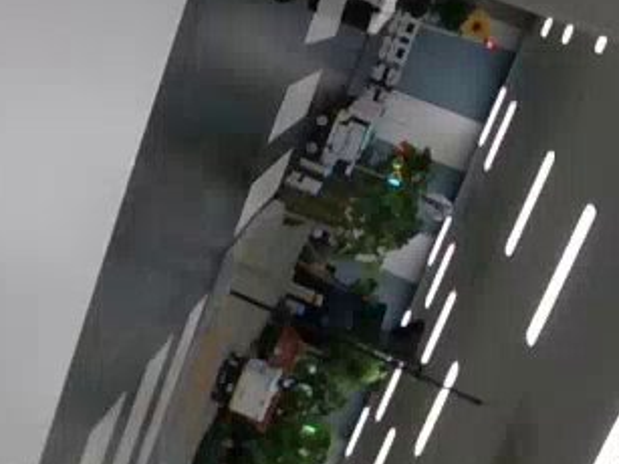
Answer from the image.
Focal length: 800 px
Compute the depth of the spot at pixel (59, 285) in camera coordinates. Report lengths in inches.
approximately 23.9 inches
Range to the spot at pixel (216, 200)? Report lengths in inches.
approximately 226.8 inches
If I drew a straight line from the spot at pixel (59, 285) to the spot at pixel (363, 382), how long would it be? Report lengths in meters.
approximately 12.853 meters
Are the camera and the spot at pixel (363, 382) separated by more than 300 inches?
yes
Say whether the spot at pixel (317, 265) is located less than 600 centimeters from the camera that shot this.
no
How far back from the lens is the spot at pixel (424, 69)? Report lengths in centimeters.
approximately 1486.1 centimeters
